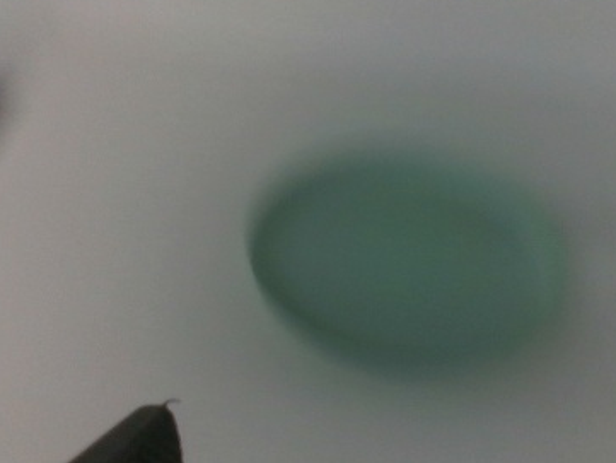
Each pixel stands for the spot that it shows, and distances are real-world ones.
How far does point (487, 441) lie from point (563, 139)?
1.004ft

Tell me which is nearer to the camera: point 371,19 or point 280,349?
point 280,349

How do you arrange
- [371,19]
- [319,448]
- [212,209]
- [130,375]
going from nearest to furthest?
1. [319,448]
2. [130,375]
3. [212,209]
4. [371,19]

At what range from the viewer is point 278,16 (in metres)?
0.586

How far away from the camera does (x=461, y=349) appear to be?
44.0 centimetres

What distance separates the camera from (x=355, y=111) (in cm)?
62.2

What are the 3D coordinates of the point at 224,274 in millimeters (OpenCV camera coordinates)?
(-50, 26, 478)

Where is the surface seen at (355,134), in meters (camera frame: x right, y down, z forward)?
(0.037, -0.076, 0.603)

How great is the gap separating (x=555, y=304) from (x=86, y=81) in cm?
39.6

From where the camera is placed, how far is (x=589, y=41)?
57.5cm

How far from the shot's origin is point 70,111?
605 millimetres

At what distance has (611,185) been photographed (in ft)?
1.861

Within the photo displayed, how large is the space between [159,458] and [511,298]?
1.279ft

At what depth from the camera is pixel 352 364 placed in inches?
16.91

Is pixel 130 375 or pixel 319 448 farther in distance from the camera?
pixel 130 375

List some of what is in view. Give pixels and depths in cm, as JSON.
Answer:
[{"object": "blurred green bowl", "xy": [408, 260], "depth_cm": 49.1}]

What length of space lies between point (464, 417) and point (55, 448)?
206mm

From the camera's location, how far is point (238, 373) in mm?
425
